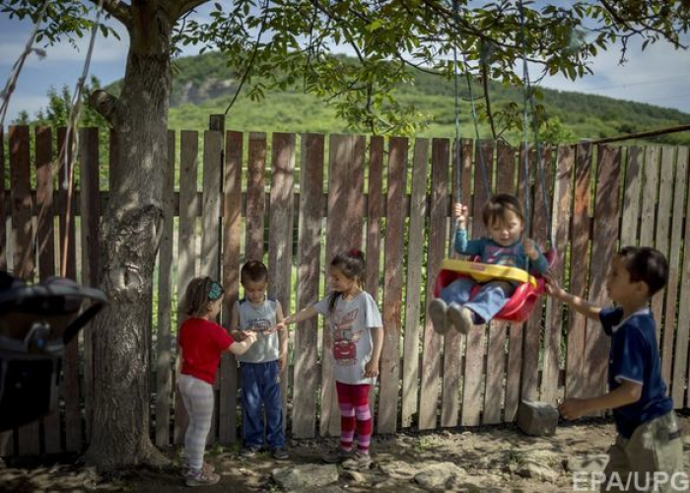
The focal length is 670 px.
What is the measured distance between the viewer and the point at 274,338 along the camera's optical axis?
16.1 feet

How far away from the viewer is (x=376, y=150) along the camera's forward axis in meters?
5.20

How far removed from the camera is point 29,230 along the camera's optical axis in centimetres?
469

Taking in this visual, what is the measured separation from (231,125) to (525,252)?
47.8 metres

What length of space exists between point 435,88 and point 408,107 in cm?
7219

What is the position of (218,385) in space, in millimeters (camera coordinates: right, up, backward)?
(-956, -1045, -5094)

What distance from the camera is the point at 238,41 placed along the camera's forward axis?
6.94 metres

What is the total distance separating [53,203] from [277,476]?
8.00 feet

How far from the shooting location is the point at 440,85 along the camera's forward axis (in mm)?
78000

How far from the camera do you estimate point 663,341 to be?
5.87 meters

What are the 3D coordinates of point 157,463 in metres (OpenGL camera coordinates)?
(-1.29, -1.49, -4.62)

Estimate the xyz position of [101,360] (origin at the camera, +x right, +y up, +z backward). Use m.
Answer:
(-1.63, -0.76, -4.50)

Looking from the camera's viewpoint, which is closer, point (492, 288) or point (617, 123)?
point (492, 288)

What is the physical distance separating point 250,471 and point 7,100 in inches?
119

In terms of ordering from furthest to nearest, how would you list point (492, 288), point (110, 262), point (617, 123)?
point (617, 123), point (110, 262), point (492, 288)

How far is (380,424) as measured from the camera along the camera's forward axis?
5.43 m

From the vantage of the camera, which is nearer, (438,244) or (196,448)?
(196,448)

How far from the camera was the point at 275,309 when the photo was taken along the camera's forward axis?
491cm

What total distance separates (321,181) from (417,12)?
68.8 inches

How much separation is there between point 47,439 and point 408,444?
2693 mm

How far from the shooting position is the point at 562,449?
527cm

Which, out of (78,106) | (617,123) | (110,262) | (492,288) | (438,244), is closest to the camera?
(78,106)
